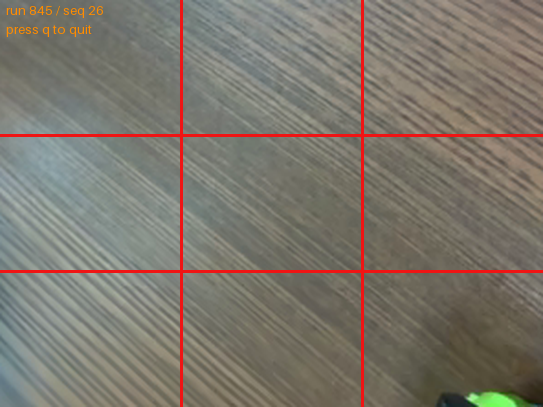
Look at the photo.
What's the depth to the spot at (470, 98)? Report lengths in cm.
19

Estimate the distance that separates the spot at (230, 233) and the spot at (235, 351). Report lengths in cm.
5

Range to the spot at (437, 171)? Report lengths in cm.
20

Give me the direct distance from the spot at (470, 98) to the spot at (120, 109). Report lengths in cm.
14

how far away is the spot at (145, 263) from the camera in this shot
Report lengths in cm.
27

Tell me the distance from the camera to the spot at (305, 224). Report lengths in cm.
23

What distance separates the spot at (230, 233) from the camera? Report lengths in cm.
25

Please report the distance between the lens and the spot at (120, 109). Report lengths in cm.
25

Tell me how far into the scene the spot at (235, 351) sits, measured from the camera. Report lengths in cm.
26

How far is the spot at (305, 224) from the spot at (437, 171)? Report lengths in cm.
5

